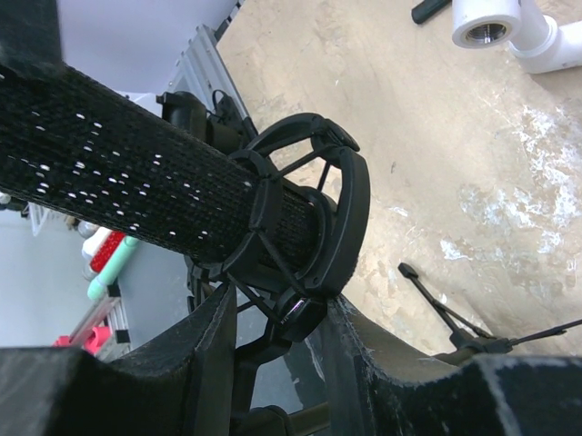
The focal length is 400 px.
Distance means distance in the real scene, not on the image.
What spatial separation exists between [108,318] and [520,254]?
0.853 m

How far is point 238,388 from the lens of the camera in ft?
0.444

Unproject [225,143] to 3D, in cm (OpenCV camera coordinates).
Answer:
(-9.8, -10.9, 58.4)

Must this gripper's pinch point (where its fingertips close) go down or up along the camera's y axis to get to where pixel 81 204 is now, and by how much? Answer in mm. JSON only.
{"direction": "up", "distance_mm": 32}

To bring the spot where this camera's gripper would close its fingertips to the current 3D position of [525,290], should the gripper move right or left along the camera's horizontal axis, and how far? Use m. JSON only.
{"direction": "right", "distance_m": 0.204}

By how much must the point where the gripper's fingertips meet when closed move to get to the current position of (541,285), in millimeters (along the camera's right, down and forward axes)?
(213, 28, 181)

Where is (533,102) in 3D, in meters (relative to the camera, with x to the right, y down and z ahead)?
(0.214, -0.102, 0.349)

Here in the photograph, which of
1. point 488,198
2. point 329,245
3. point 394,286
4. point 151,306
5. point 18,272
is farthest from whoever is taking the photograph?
point 18,272

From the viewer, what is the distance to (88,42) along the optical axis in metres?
0.691

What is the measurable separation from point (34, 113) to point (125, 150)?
23 mm

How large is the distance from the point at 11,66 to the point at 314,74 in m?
0.493

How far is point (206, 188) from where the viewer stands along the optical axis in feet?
0.404

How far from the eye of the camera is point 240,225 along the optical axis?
0.131 m

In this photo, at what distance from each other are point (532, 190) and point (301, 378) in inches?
12.98

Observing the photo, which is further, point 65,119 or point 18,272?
point 18,272

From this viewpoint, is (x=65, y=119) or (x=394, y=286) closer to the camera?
(x=65, y=119)

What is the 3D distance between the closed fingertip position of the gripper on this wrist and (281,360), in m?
0.397

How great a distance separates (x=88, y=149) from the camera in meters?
0.103

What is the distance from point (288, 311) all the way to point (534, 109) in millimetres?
332

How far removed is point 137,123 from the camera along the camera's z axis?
0.111 metres

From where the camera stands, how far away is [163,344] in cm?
8.6

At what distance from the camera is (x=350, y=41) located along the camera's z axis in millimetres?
501

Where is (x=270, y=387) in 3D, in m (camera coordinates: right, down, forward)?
(-0.027, 0.226, 0.520)

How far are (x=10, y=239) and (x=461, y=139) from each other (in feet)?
10.135

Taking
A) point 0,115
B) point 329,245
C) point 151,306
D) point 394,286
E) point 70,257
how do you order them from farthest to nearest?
point 70,257, point 151,306, point 394,286, point 329,245, point 0,115

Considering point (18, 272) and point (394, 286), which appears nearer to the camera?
point (394, 286)

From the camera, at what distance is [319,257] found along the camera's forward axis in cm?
13.3
